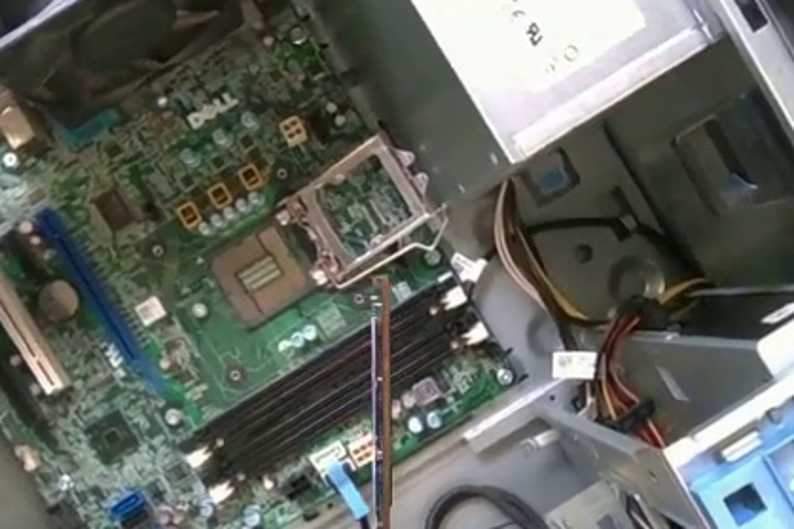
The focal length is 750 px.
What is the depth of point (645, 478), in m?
0.281
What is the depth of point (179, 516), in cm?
38.3
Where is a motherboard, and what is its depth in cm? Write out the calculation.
Pixel: (143, 281)
Edge pixels: (2, 429), (424, 190)
Size in pixels = √((424 - 2)² + (429 - 190)²) = 485 px
Real size ≈ 24.8 cm
Distance from the camera = focal length · real size / size in pixels = 750 · 24.8 / 485 = 38.4 cm
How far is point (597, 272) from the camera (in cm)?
39.8
